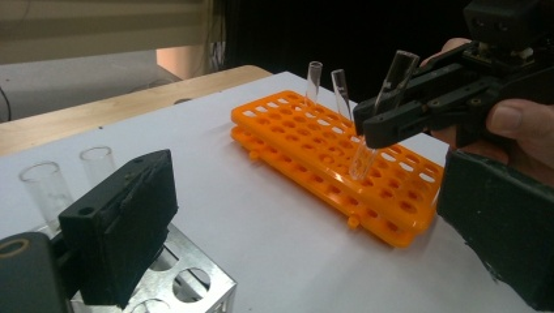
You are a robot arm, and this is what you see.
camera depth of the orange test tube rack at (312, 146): 31.3 cm
